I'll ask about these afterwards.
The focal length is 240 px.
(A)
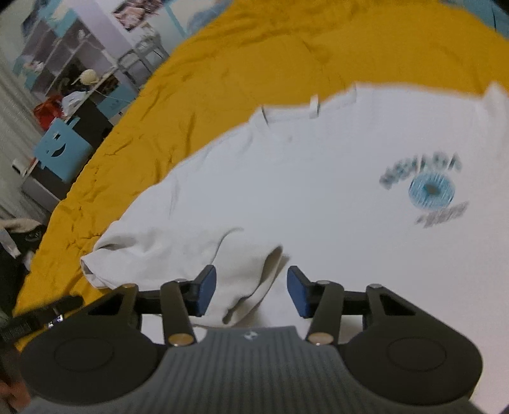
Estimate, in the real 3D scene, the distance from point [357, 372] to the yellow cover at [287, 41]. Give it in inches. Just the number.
29
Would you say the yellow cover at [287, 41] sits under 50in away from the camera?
Yes.
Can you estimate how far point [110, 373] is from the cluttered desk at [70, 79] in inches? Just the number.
112
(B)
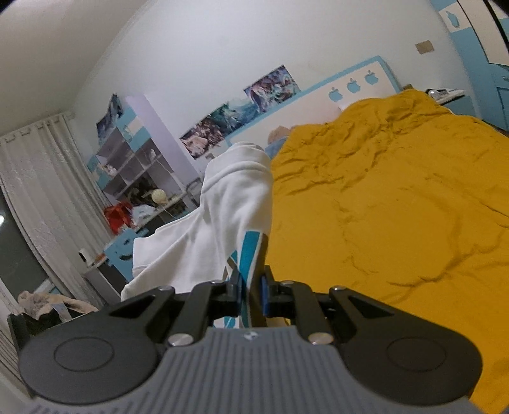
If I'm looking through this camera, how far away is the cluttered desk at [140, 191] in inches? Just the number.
104
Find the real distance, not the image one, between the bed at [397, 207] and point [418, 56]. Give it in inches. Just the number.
66
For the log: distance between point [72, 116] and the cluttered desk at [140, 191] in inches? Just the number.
65
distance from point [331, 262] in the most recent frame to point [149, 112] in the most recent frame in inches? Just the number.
89
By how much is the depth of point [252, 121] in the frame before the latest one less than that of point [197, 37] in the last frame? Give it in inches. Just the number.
52
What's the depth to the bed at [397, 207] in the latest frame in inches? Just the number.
21
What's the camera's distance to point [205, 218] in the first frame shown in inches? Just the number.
11
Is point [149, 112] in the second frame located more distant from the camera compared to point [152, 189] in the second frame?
No.
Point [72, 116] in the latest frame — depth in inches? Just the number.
96
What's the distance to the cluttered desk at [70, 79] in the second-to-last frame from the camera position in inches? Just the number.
64
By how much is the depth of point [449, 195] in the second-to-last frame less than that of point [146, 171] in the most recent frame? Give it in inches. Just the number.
88
